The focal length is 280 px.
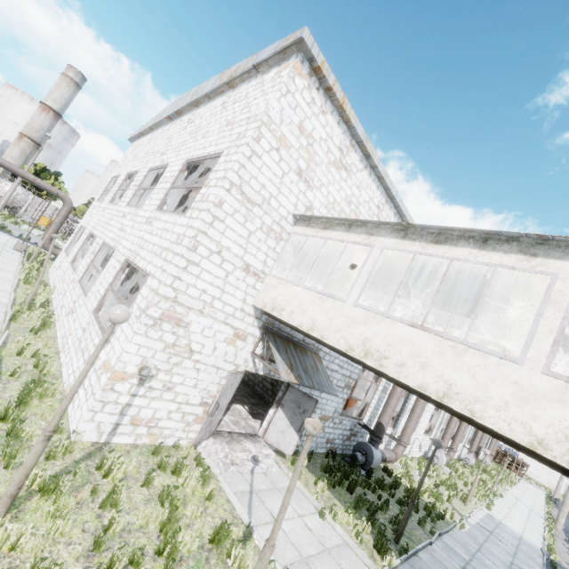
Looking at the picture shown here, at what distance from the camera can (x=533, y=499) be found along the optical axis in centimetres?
3350

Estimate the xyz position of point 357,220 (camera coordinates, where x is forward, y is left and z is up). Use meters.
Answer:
(7.00, -1.81, 1.59)

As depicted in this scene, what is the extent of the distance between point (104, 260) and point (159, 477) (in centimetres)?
1983

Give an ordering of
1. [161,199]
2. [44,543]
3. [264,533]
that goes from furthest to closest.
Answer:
[161,199] → [264,533] → [44,543]

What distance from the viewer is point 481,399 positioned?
423 cm

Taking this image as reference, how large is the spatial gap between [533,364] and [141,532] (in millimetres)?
6984

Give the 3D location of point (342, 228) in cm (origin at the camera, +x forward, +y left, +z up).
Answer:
(751, -154, 147)

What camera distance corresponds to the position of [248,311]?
28.0 ft

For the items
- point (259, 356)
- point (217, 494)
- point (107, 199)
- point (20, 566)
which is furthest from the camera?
point (107, 199)

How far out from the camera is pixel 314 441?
12555 mm

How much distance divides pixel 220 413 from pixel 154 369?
261 centimetres

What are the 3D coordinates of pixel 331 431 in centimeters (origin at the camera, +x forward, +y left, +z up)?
(1328, -218, -687)

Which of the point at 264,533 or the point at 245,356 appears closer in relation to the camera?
the point at 264,533

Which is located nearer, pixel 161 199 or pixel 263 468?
pixel 263 468

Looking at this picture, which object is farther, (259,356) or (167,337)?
(259,356)

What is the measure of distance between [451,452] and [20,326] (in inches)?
1264

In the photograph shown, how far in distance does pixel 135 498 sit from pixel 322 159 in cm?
976

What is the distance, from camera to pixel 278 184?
8.13 metres

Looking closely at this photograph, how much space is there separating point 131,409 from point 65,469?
162 cm

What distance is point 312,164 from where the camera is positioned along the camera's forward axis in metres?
8.74

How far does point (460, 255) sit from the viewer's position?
532 centimetres

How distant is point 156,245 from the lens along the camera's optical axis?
820 cm

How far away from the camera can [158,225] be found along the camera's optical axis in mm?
8852
